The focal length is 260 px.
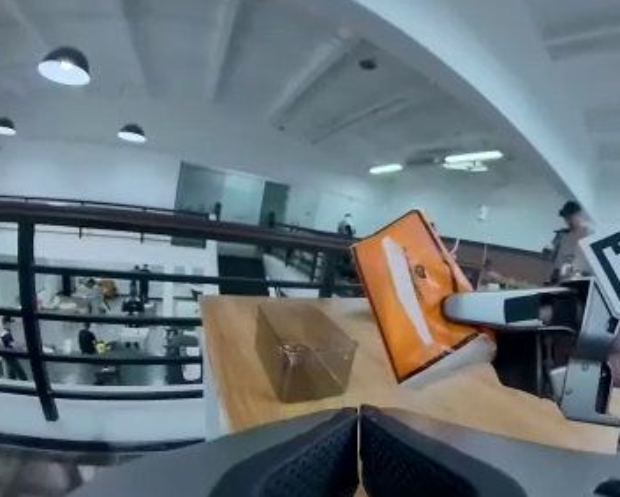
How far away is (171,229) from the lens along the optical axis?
976 mm

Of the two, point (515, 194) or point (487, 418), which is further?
point (515, 194)

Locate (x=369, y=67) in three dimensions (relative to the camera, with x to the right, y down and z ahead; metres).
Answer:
(0.584, -1.989, 2.614)

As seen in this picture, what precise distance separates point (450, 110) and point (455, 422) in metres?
4.91

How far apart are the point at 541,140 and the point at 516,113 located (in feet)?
1.85

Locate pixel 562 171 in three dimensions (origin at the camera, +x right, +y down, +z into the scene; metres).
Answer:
(2.797, -0.961, 2.205)

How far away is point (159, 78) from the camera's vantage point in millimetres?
4758

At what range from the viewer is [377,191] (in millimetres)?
6869

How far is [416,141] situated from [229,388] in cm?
618.0

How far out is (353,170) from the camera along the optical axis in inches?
266.28

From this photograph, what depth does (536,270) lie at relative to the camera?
12.627 feet

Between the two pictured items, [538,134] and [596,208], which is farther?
[596,208]

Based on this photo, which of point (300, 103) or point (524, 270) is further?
point (300, 103)

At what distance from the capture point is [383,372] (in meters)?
0.52

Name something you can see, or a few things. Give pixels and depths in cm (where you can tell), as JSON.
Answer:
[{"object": "holder", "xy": [303, 349]}, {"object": "pack", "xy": [416, 289], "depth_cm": 22.2}]

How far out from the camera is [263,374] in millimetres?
463

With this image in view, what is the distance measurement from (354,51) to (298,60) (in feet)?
3.66

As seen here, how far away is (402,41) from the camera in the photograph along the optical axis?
50.03 inches
